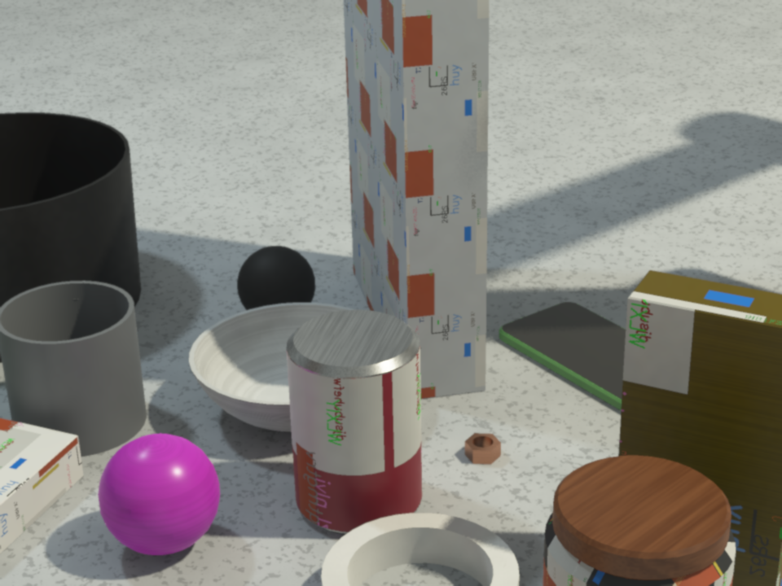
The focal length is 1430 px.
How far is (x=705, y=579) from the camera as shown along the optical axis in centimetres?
62.3

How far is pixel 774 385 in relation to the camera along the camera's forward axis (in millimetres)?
688

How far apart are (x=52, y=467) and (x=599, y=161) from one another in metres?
0.654

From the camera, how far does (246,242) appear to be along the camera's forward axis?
3.840 feet

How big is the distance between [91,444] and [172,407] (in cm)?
7.0

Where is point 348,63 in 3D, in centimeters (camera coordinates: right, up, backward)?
(-3.1, 16.5, -102.9)

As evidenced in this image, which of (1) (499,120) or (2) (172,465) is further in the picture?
(1) (499,120)

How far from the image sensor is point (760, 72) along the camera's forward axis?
5.034 feet

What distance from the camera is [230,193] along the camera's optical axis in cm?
126.5

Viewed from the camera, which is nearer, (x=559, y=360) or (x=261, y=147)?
(x=559, y=360)

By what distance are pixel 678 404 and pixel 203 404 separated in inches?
13.85

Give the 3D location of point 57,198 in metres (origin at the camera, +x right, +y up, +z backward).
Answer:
(-0.225, 0.064, -0.966)

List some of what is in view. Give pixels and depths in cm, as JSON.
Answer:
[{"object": "mug", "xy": [76, 370], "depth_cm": 86.4}, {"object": "ball", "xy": [275, 278], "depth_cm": 100.8}]

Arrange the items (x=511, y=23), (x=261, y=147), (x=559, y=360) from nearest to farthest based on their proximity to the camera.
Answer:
(x=559, y=360), (x=261, y=147), (x=511, y=23)

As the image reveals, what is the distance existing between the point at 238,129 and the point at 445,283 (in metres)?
0.557

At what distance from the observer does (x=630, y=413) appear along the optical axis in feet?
2.402

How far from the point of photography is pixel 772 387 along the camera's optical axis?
2.261 ft

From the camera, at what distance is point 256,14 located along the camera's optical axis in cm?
177.8
